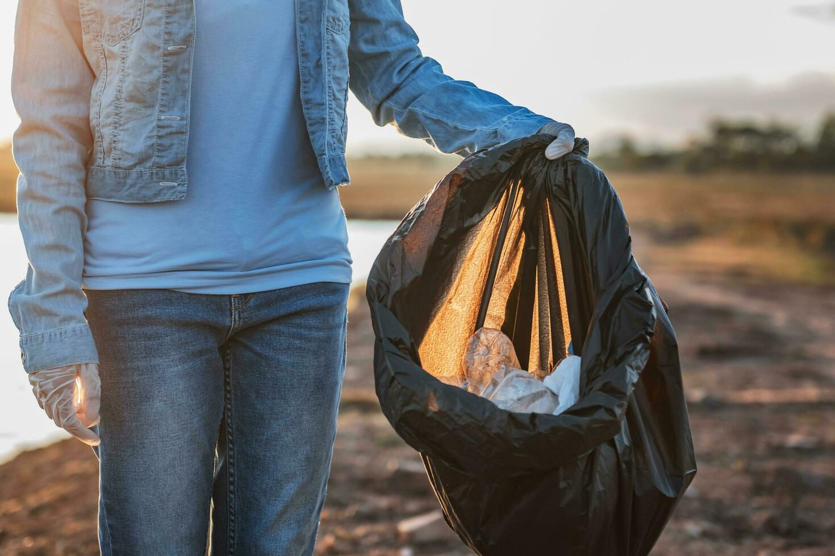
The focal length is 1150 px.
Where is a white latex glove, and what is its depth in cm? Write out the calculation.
Position in the image: (70, 397)
Opposite edges: (51, 369), (97, 444)
Size in pixels = sqrt((97 - 51)^2 + (444 - 369)^2) = 88 px
Real size: about 12.0 cm
Depth = focal length * real size / size in pixels = 1150 * 12.0 / 88 = 156.8 cm
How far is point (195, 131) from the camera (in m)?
1.624
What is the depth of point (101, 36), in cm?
156.9
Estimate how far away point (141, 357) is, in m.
1.594
